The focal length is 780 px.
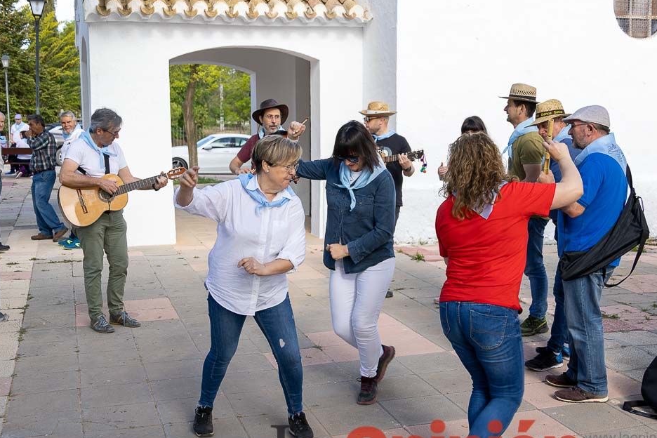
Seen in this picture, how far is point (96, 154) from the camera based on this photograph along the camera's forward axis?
6.14m

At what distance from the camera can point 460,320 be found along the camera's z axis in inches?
136

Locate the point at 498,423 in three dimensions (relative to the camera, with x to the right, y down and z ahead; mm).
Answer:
(743, 893, 3419)

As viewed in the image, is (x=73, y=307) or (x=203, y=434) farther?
(x=73, y=307)

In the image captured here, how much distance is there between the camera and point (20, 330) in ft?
21.3

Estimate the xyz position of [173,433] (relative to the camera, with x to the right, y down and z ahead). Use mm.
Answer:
(-854, 1184, 4364)

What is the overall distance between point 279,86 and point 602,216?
9.85m

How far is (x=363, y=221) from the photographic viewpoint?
4646mm

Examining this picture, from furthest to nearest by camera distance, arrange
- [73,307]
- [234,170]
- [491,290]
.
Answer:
[73,307] → [234,170] → [491,290]

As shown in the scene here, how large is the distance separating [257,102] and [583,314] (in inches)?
406

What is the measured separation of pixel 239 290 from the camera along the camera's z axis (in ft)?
13.0

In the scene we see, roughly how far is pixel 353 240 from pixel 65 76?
145ft

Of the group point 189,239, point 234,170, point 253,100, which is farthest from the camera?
point 253,100

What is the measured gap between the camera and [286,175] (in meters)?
3.90

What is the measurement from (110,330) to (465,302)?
3779 millimetres

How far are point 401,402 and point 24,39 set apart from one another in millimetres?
40127

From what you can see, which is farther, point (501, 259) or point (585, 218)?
point (585, 218)

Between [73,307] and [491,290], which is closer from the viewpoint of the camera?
[491,290]

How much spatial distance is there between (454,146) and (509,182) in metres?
0.30

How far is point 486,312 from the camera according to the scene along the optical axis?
11.2 ft

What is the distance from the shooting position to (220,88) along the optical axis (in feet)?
142

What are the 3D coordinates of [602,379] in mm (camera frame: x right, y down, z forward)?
(1660, 971, 4727)

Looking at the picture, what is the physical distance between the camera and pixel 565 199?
11.6ft
